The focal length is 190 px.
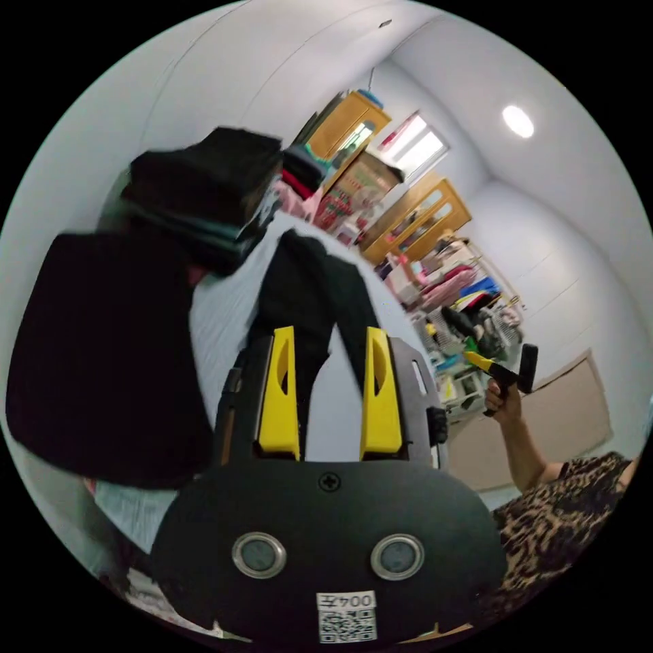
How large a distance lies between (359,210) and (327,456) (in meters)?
2.919

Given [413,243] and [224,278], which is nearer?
[224,278]

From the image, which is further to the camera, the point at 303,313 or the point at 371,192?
the point at 371,192

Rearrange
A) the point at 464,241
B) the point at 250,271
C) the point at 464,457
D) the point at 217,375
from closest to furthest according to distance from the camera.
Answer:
the point at 217,375
the point at 250,271
the point at 464,457
the point at 464,241

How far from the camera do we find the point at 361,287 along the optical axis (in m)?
0.916

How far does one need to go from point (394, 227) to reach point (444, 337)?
102.12 inches

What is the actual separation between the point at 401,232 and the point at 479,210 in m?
1.888

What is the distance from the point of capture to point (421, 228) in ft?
11.209

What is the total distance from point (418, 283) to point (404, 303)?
39.0 centimetres

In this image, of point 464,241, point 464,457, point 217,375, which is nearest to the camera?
point 217,375

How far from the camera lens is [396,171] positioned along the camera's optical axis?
2190 millimetres

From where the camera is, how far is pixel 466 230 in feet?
9.680

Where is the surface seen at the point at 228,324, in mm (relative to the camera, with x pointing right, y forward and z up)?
(-247, 432, 21)

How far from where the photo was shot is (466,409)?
6.529 feet

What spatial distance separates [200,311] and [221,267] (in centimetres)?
13.7

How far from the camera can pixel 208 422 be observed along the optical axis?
0.299m

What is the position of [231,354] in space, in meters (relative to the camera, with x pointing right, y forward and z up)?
(-0.222, 0.403, -0.050)

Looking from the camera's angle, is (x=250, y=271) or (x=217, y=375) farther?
(x=250, y=271)

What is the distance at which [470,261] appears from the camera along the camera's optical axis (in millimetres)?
2277

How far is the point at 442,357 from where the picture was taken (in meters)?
1.897

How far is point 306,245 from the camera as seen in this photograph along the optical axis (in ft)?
2.557

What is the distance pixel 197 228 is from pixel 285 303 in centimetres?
32.7

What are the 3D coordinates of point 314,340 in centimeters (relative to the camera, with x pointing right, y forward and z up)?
(-4.4, 58.0, -2.3)
